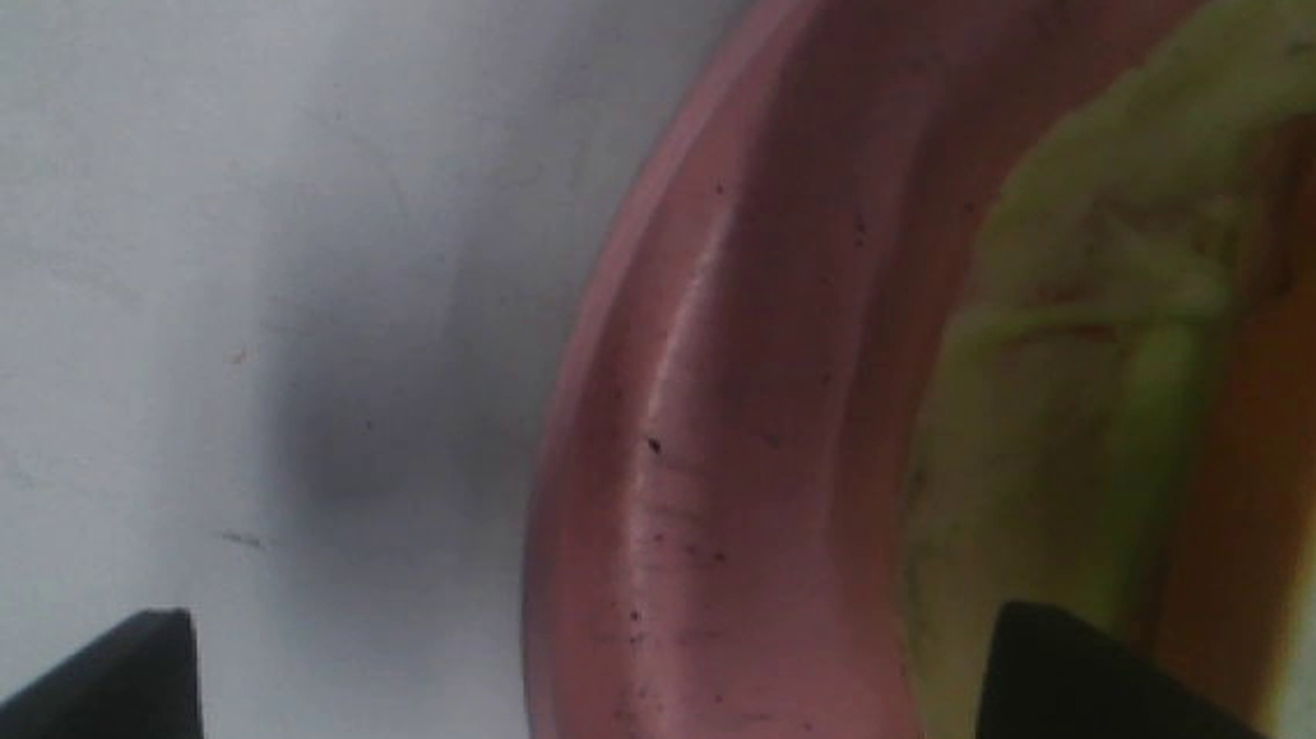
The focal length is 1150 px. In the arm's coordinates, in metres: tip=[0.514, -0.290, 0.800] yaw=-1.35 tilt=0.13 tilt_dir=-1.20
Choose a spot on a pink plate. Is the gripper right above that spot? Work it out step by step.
Pink plate: at (710, 573)
Where the gripper would land: (549, 519)
Error right in the image ≈ 0.024 m
Error up in the image ≈ -0.009 m
Image right, in the arm's axes = (cos(yaw), sin(yaw)) = (cos(-1.35), sin(-1.35)) = (0.219, -0.976)
Image up, in the arm's axes = (-sin(yaw), cos(yaw)) = (0.976, 0.219)
Move = error right * image right + error up * image up = 0.024 * (0.219, -0.976) + (-0.009) * (0.976, 0.219) = (-0.004, -0.025) m
New position = tip + move = (0.514, -0.290) + (-0.004, -0.025) = (0.510, -0.315) m
Length of the move = sqrt((-0.004)^2 + (-0.025)^2) = 0.025 m
Lined up (within 0.02 m)? 0.025 >= 0.02, so no
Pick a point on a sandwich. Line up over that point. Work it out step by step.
Sandwich: at (1080, 388)
Where the gripper would land: (549, 519)
Error right in the image ≈ 0.060 m
Error up in the image ≈ 0.025 m
Image right, in the arm's axes = (cos(yaw), sin(yaw)) = (cos(-1.35), sin(-1.35)) = (0.219, -0.976)
Image up, in the arm's axes = (-sin(yaw), cos(yaw)) = (0.976, 0.219)
Move = error right * image right + error up * image up = 0.060 * (0.219, -0.976) + 0.025 * (0.976, 0.219) = (0.038, -0.053) m
New position = tip + move = (0.514, -0.290) + (0.038, -0.053) = (0.552, -0.343) m
Length of the move = sqrt(0.038^2 + (-0.053)^2) = 0.065 m
Lined up before moving (within 0.02 m)? 0.065 >= 0.02, so no
